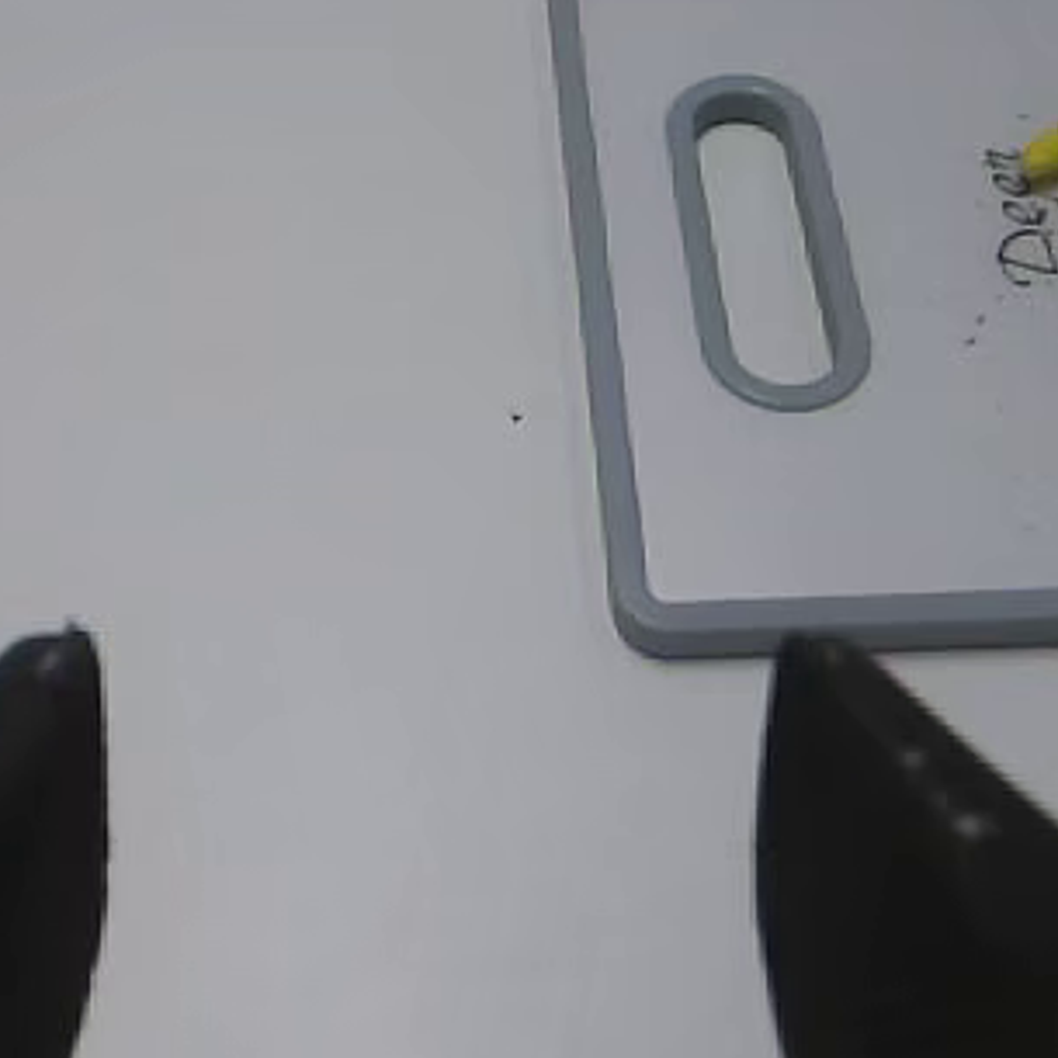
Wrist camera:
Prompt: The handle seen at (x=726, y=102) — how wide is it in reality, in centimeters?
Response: 3.9

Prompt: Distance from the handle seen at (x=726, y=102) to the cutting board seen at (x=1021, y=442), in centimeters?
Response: 12.7

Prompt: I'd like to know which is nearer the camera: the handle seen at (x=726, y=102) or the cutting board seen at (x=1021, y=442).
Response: cutting board

